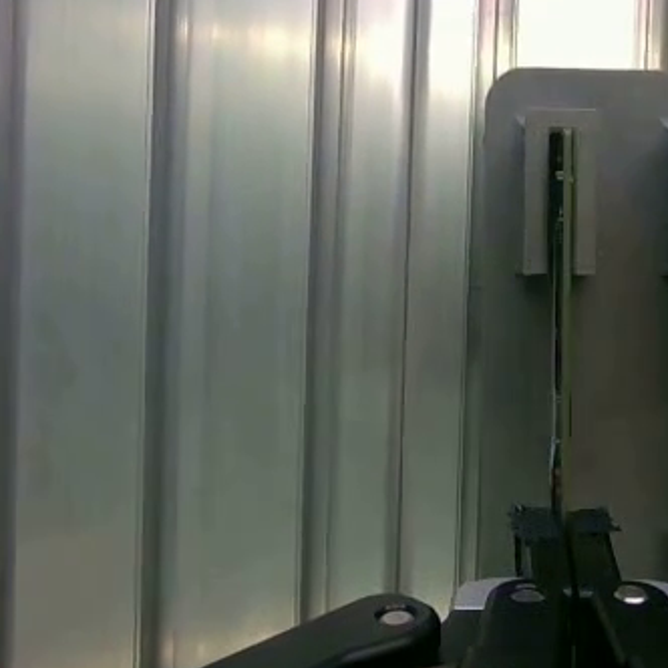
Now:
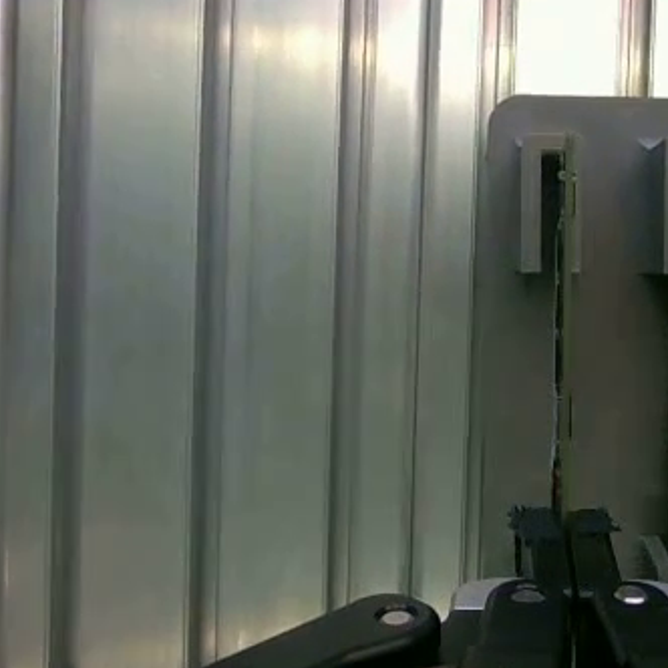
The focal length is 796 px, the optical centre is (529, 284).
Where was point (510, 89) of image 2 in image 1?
[511, 63]
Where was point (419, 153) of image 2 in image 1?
[406, 137]
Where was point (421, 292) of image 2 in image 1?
[409, 297]
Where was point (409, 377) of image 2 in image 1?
[395, 395]
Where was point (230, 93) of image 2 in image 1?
[187, 67]
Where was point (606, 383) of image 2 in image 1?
[623, 402]
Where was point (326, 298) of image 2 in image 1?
[299, 304]
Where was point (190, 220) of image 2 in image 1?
[141, 214]
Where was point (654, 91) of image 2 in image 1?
out of view
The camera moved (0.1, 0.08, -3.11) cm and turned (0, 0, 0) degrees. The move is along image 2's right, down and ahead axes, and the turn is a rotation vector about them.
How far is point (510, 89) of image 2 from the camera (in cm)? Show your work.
In image 1: (511, 63)
Lens distortion: small
Without the rotation = (511, 63) rotated by (0, 0, 0) degrees = (511, 63)
Shift in y = 63 - 89 = -26 px
Pixels from centre = 63 - 284 = -221 px
Depth = (focal length * move down - pixels from centre * move ahead) / shift = (796 * 0.08 - (-221) * (-3.11)) / (-26) = (63.68 - 687.31) / (-26) = -623.63 / (-26) = 24.0 cm
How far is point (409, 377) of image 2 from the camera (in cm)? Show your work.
In image 1: (395, 395)
Lens distortion: small
Without the rotation = (395, 395) rotated by (0, 0, 0) degrees = (395, 395)
Shift in y = 395 - 377 = 18 px
Pixels from centre = 395 - 284 = 111 px
Depth = (focal length * move down - pixels from centre * move ahead) / shift = (796 * 0.08 - 111 * (-3.11)) / 18 = (63.68 - (-345.21)) / 18 = 408.89 / 18 = 22.7 cm
